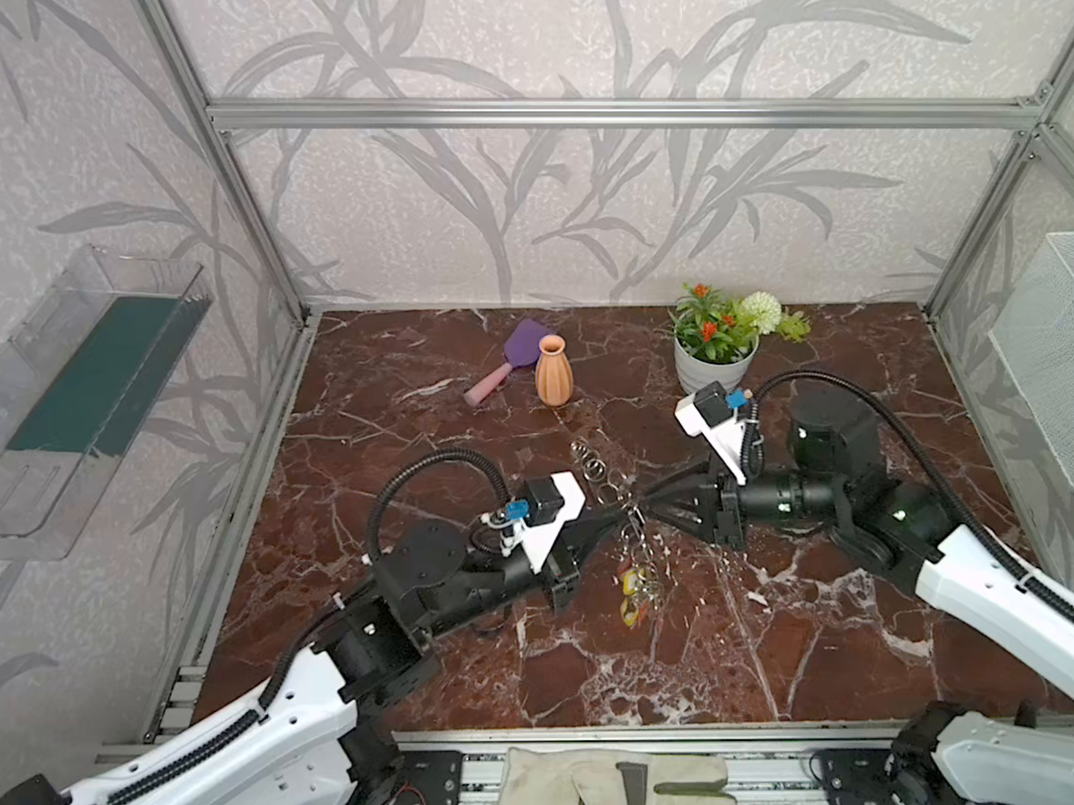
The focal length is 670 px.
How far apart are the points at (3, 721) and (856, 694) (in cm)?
91.5
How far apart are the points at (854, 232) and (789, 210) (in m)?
0.13
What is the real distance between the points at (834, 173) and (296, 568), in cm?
99.2
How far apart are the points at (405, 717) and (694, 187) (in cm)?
85.8
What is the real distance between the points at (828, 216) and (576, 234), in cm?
42.5
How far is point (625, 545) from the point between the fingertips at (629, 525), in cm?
2.8
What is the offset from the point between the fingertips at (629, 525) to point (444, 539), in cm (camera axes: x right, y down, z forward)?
-15.3, -1.6, -11.4
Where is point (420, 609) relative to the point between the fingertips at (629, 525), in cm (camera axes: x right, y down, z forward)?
-17.3, 4.1, -11.1
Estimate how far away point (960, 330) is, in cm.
121.8
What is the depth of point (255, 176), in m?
1.05
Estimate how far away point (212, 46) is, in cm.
89.7
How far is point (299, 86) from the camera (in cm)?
94.6
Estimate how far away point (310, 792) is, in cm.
59.4
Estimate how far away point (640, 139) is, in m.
1.02
